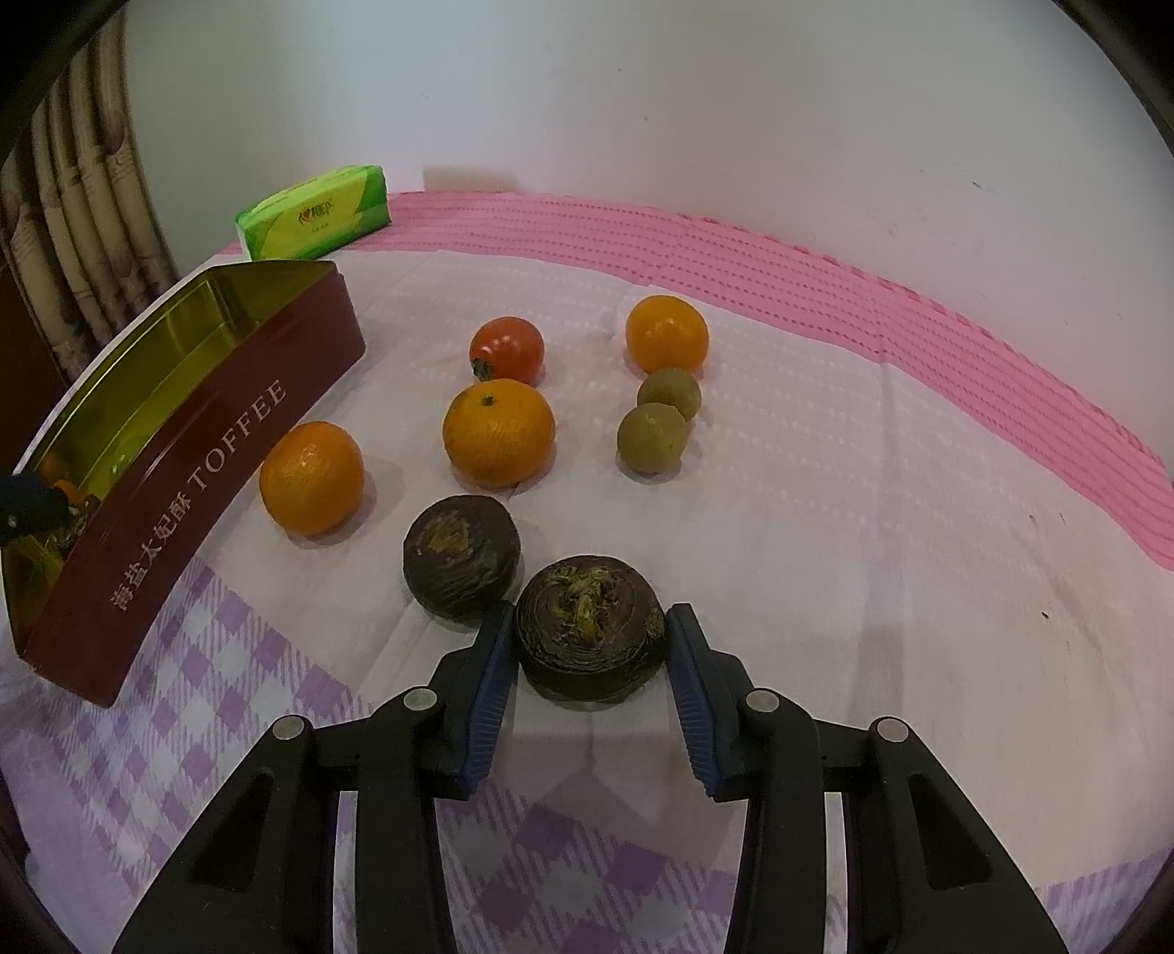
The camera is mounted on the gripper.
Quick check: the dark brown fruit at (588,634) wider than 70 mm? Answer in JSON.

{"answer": false}

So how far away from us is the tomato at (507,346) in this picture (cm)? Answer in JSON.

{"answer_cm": 16.8}

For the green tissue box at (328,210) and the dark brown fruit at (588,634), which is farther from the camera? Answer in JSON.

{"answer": "green tissue box"}

